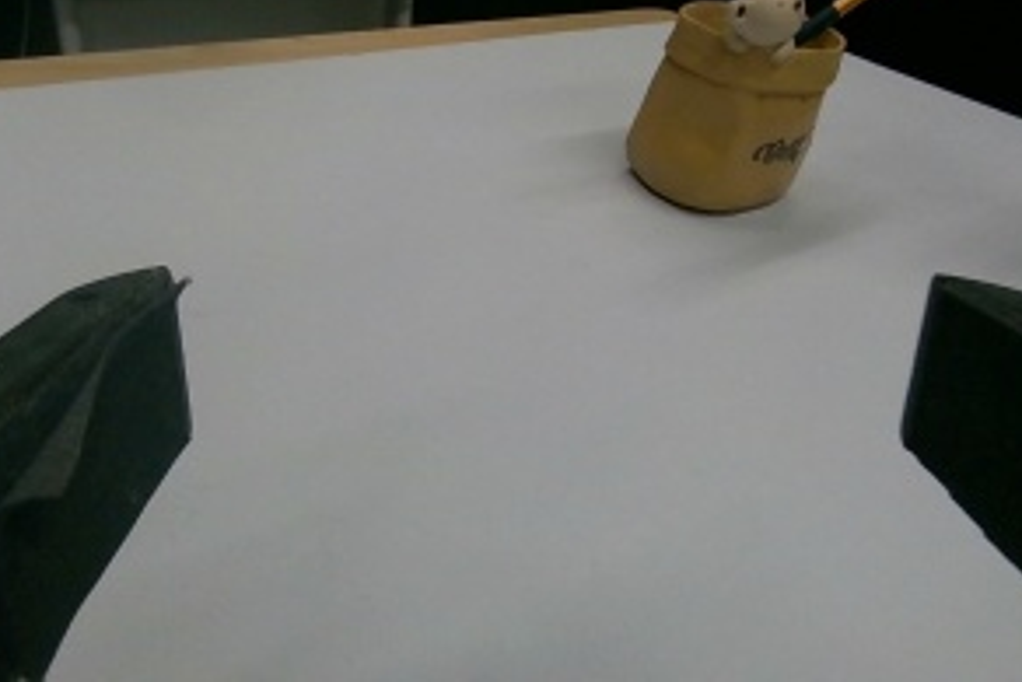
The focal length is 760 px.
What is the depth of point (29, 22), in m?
1.563
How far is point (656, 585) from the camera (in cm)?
18.5
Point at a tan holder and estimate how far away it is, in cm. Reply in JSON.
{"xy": [729, 113], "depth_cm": 32.3}
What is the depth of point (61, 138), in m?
0.339
